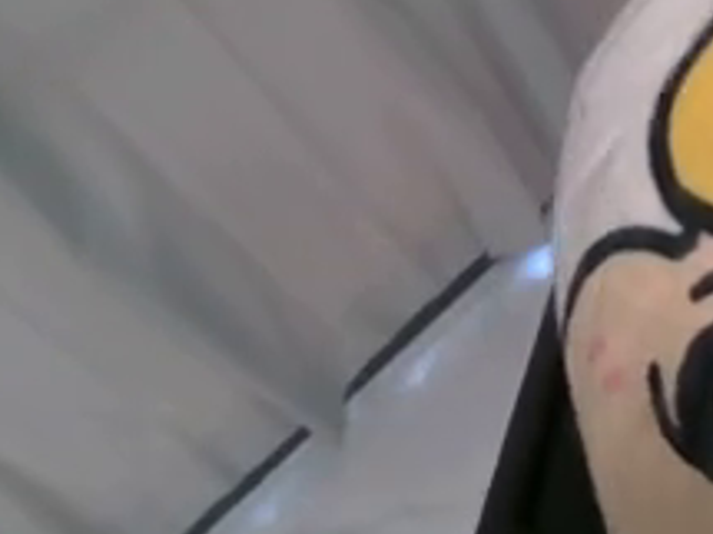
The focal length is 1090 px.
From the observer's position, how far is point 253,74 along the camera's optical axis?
4.537ft

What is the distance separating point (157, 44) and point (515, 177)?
52.6 cm

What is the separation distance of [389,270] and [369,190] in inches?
5.17

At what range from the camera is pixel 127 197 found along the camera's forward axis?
1.380 meters

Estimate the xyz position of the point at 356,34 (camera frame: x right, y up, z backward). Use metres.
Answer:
(0.006, 0.300, -1.412)

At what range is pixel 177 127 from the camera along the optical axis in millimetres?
1373

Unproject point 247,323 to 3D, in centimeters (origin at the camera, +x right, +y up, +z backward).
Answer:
(-13.8, -7.6, -152.0)

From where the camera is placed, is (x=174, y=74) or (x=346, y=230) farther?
(x=346, y=230)

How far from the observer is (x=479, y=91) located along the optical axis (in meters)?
1.469

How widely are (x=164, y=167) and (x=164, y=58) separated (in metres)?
0.141

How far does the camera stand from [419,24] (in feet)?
4.554

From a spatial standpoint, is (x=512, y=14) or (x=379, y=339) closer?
(x=512, y=14)

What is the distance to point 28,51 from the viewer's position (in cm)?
124.4

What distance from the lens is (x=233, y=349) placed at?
1.498 meters

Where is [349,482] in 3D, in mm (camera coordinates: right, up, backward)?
(-1, -302, -1547)

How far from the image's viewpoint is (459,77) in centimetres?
144.6

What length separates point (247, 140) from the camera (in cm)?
142.9

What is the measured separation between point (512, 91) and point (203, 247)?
0.462 meters

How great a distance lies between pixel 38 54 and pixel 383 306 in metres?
0.606

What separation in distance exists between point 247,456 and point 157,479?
125 mm

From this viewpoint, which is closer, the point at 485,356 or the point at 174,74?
the point at 174,74
